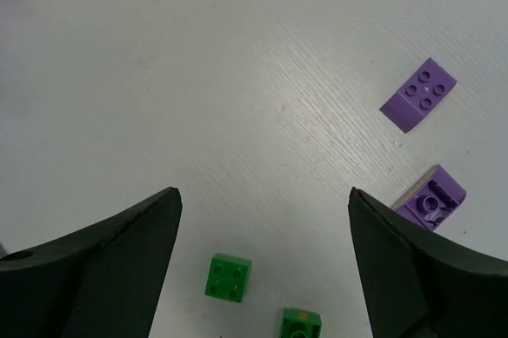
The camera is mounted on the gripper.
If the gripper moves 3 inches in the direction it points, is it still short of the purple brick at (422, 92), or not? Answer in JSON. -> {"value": true}
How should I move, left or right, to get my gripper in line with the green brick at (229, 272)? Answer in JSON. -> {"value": "left"}
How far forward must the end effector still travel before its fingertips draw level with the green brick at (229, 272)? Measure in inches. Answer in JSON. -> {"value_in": 0.9}
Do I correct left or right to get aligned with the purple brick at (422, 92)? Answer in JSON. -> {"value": "right"}
